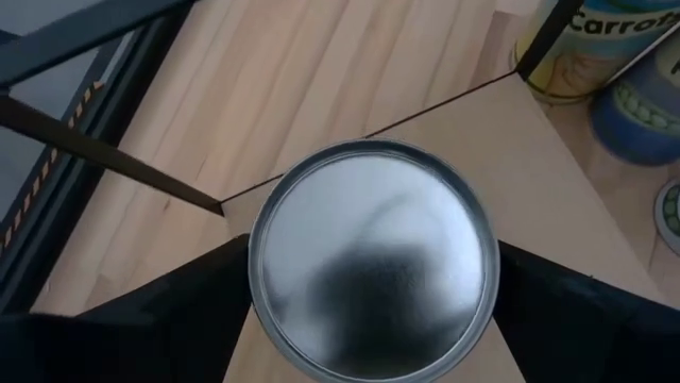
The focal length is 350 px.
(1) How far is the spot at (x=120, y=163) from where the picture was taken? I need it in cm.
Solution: 12.3
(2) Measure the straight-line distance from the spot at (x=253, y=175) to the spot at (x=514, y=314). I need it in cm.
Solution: 20.9
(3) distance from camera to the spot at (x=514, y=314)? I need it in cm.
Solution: 8.7
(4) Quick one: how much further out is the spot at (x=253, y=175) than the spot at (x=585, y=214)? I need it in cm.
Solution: 7.5
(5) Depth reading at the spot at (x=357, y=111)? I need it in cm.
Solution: 26.1
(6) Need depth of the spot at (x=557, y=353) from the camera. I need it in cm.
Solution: 7.4
